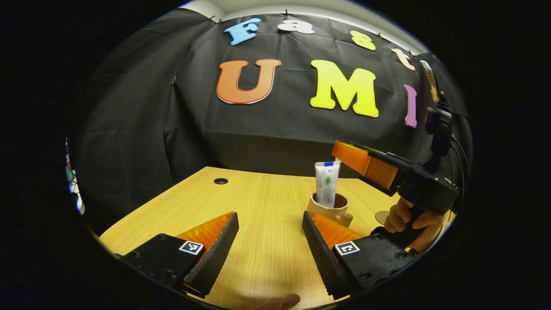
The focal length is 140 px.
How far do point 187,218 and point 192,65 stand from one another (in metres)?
0.71

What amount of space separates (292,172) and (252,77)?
506mm

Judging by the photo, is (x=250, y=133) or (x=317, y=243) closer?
(x=317, y=243)

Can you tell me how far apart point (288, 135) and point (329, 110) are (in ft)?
0.70

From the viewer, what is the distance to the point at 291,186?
0.44 m

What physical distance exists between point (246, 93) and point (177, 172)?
519 mm

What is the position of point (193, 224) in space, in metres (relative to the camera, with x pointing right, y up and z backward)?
(-0.156, -0.144, -0.202)

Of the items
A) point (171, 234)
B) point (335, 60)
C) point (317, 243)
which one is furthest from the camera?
point (335, 60)

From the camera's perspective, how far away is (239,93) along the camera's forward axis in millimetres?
512

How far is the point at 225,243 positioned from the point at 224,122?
526 mm

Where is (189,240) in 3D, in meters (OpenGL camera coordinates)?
(-0.066, -0.073, -0.073)

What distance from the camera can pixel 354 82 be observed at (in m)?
0.46

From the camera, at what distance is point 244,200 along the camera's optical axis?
0.32 m

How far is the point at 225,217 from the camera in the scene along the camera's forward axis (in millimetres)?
122

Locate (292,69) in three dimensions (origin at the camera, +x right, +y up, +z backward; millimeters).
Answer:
(84, 449, -489)

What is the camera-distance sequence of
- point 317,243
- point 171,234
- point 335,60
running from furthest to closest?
1. point 335,60
2. point 171,234
3. point 317,243

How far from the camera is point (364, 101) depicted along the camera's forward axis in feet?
1.55

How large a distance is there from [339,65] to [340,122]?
0.33 m

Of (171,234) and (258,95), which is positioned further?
(258,95)

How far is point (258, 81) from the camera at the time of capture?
0.51 m

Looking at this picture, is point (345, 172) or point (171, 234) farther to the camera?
point (345, 172)

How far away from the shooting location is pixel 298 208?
12.42 inches

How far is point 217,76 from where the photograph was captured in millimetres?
493
